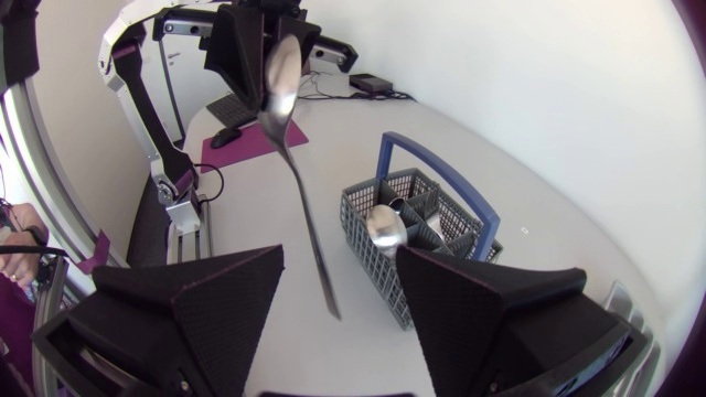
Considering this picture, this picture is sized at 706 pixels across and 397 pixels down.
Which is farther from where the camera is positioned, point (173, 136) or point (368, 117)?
point (173, 136)

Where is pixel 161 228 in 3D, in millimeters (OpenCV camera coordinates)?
(-1281, 304, 1418)

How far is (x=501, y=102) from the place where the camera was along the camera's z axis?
676mm

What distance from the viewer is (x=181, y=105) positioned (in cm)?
229.3

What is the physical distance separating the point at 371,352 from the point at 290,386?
0.407ft

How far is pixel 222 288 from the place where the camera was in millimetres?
59

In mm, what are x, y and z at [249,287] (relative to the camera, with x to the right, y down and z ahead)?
(-31, 34, 75)

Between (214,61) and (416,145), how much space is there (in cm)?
24.9

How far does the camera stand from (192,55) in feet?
6.616

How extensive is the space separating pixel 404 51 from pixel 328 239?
96.3cm

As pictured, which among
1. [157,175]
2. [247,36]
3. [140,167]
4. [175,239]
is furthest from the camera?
[140,167]

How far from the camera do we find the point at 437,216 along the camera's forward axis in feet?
0.988

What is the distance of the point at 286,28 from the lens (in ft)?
0.437

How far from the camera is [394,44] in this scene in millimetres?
1058

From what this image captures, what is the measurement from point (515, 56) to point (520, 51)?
0.026m

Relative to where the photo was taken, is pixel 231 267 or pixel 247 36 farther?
pixel 247 36

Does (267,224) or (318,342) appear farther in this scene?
(267,224)

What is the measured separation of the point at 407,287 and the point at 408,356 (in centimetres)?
27.9

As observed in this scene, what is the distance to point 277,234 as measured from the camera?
1.569 ft

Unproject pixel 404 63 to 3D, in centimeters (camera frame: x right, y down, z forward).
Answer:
(28.6, -57.2, 104.8)

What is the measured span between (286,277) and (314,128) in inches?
22.51

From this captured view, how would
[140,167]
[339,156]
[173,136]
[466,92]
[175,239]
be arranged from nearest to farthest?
1. [175,239]
2. [339,156]
3. [466,92]
4. [140,167]
5. [173,136]

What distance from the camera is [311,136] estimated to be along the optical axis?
0.807 metres
